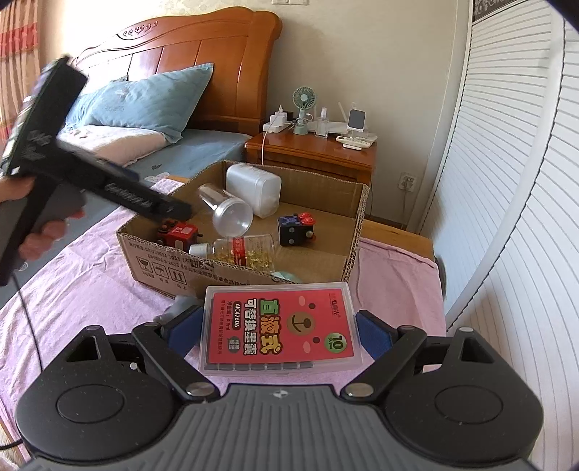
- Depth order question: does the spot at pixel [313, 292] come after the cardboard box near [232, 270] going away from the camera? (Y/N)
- N
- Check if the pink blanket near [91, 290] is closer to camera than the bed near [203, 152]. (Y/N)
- Y
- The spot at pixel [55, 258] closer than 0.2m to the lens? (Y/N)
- N
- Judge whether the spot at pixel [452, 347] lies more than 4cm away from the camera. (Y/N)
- Y
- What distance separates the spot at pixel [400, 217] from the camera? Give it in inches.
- 52.4in
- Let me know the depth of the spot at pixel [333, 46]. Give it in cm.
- 93.4cm
